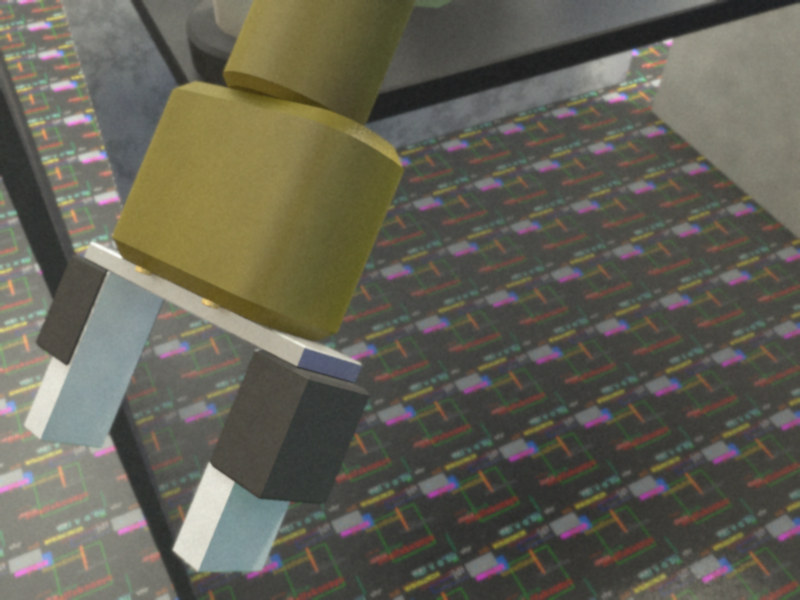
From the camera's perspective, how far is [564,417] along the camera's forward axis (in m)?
1.548

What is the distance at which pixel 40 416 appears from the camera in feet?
0.883

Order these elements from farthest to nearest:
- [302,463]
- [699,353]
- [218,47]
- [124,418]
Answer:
1. [699,353]
2. [124,418]
3. [218,47]
4. [302,463]

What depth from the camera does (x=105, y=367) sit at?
0.907ft

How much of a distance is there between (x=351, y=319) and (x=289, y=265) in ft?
4.842

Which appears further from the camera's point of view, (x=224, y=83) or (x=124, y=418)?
(x=124, y=418)

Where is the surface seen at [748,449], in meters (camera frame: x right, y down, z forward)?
(0.628, 0.269, 1.513)

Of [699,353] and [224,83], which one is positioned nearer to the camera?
[224,83]

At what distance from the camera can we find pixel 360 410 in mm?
225

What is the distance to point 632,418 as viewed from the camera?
1551 mm

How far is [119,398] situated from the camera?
0.932 ft

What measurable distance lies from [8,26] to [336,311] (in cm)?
254.0

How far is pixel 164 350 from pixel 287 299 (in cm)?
147.4

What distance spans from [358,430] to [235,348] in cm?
30.7

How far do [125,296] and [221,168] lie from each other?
0.215 feet

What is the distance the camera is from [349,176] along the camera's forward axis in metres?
0.221

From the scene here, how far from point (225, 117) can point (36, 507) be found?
134.5 cm

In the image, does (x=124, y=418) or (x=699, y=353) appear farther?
(x=699, y=353)

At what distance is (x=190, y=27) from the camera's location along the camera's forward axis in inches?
25.66

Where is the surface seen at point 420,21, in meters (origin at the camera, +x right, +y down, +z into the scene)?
(0.018, -0.243, 0.733)

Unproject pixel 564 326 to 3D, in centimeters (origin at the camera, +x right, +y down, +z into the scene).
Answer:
(33.2, 5.4, 169.6)

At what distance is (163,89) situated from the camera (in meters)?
1.664

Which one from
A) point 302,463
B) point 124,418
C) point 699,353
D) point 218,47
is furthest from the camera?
point 699,353
